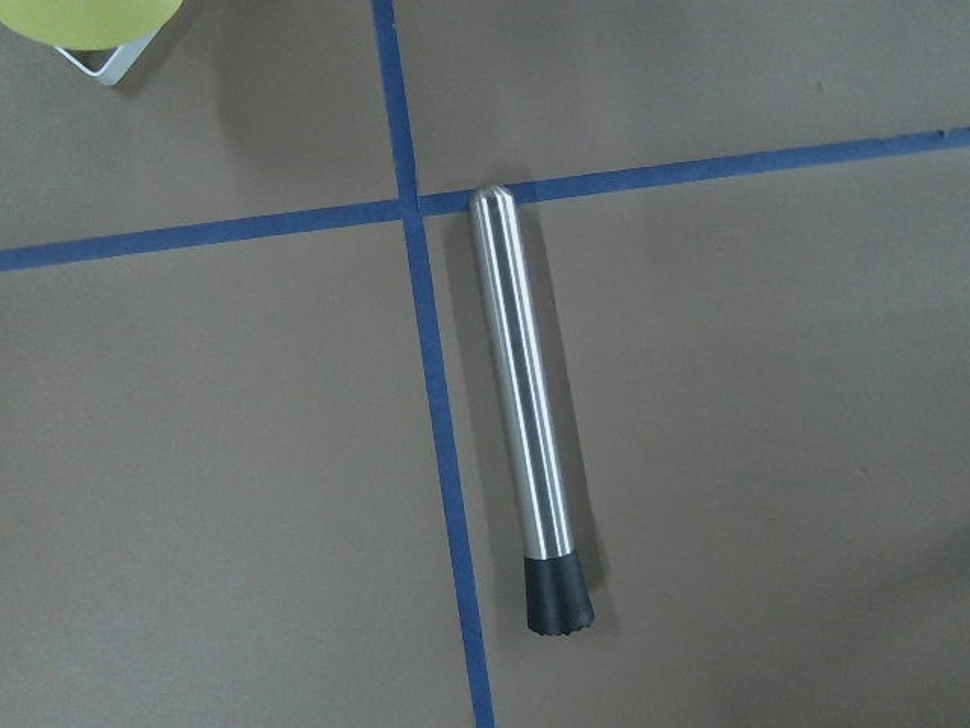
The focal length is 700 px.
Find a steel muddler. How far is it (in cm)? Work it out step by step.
Location: (526, 426)
Edges: (499, 187), (563, 634)
Size in the image = √((563 − 499)² + (634 − 187)²) = 452 px
Actual size ≈ 21.1 cm
Distance = focal length × actual size ÷ size in the image = 700 × 21.1 ÷ 452 = 32.7 cm
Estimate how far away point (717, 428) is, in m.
0.353
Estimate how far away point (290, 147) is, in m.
0.333
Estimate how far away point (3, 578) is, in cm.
33.6
